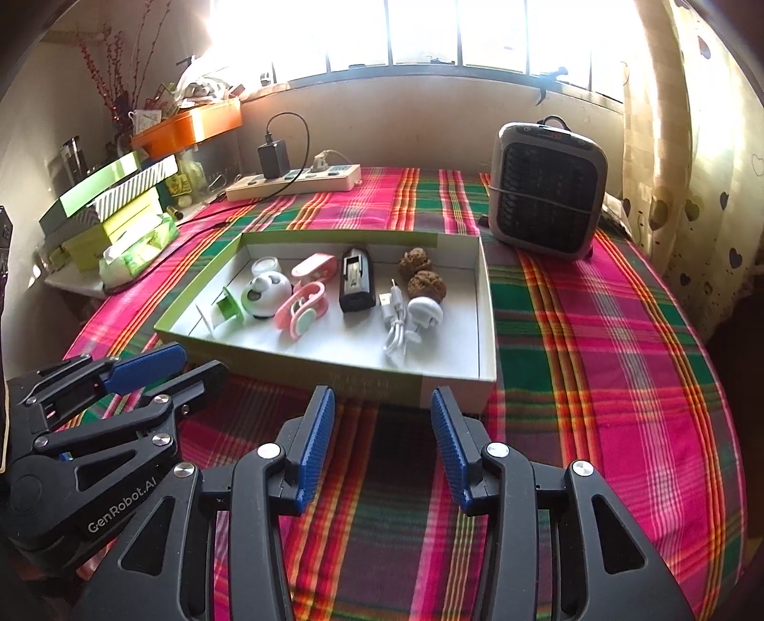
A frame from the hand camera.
Roughly how long would you say the pink plastic clip at pixel (309, 303) is? Answer in a sentence. The span of the pink plastic clip at pixel (309, 303) along its longest direction is 4.7cm.
Please tell me whether the pink plastic clip at pixel (309, 303) or the white power strip at pixel (343, 177) is farther from the camera. Answer in a sentence. Of the pink plastic clip at pixel (309, 303) and the white power strip at pixel (343, 177), the one with the larger depth is the white power strip.
